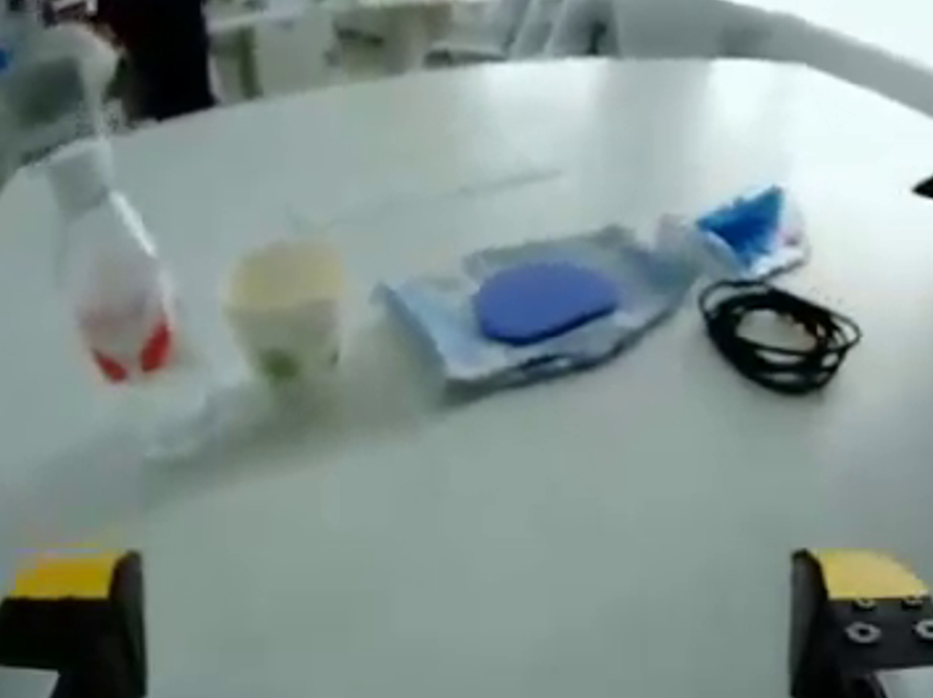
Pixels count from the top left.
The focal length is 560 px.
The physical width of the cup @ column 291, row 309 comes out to 2.2 in.
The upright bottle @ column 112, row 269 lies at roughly 8.3 in from the camera.
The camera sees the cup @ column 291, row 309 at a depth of 10.1 in.
